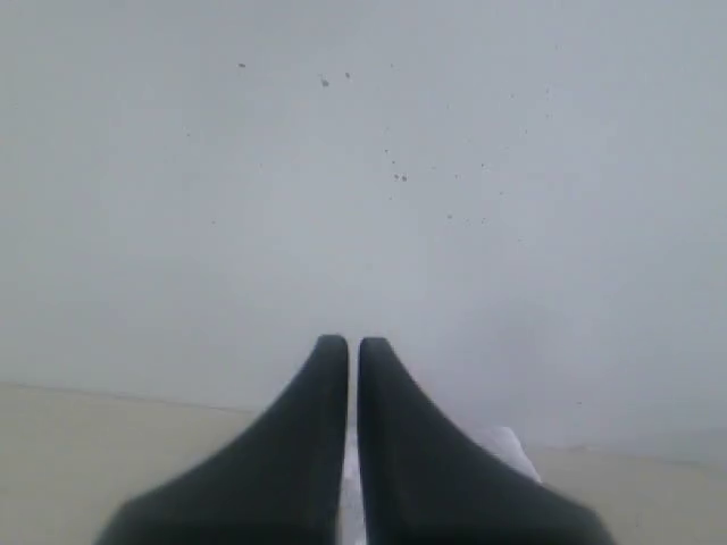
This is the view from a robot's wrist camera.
Of the two, the spot at <587, 437> and the spot at <320, 33>, the one nearest the camera is the spot at <320, 33>.
The z-distance from the camera to the shirt at pixel <514, 452> is 64.2 centimetres.
From where the picture was taken, the spot at <481, 479> is about 7.1 centimetres away.
The range offset of the spot at <344, 175> beyond the spot at <270, 463> is 55.3 centimetres.
The range from the camera to the spot at <662, 388> is 72.6 centimetres.
The estimated depth of the spot at <578, 472> from the camera is 69.9 centimetres.
